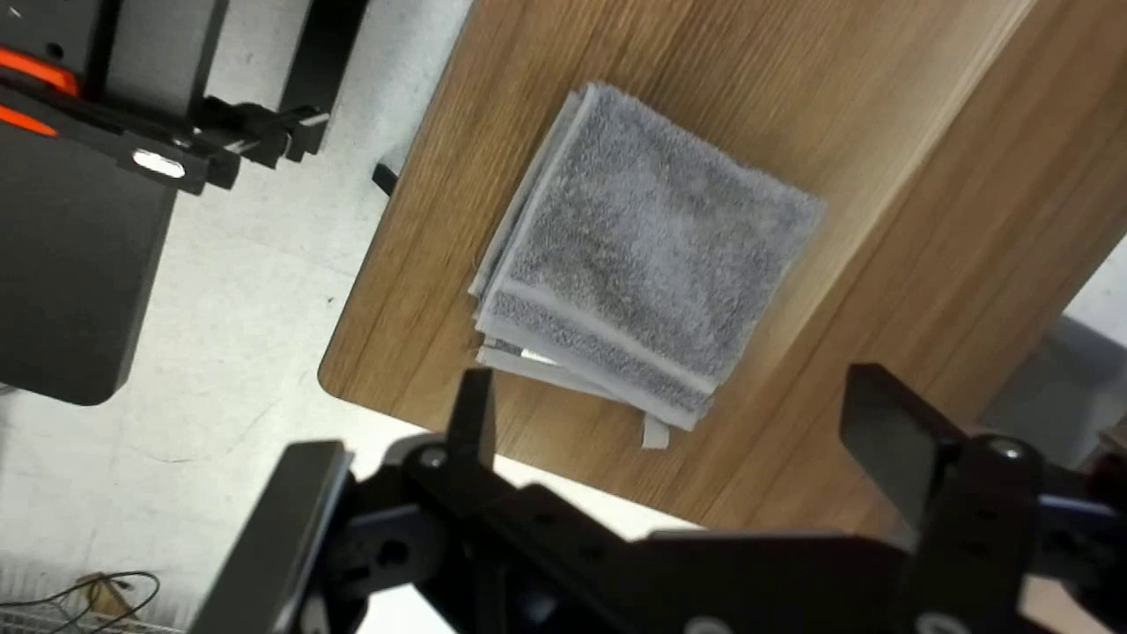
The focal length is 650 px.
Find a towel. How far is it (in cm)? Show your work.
Location: (651, 236)
Edge pixels: (517, 193), (755, 323)
Size in the image = √((755 - 517)² + (323 - 193)²) = 271 px
Physical size ≈ 17.1 cm
Distance = focal length × physical size / size in the image = 650 × 17.1 / 271 = 41.0 cm
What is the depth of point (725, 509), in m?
0.49
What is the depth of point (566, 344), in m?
0.41
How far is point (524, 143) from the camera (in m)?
0.38
